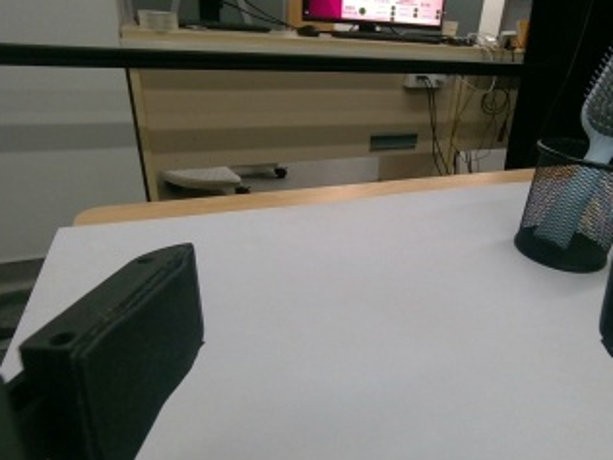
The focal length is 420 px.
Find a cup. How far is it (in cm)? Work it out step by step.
Location: (582, 189)
Endpoints: (562, 268), (590, 161)
Size in pixels = sqrt((590 - 562)^2 + (268 - 161)^2) = 111 px
Actual size ≈ 9.4 cm
Depth = focal length * actual size / size in pixels = 420 * 9.4 / 111 = 35.6 cm
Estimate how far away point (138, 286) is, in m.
0.072
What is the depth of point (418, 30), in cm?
182.5
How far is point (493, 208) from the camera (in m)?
0.488
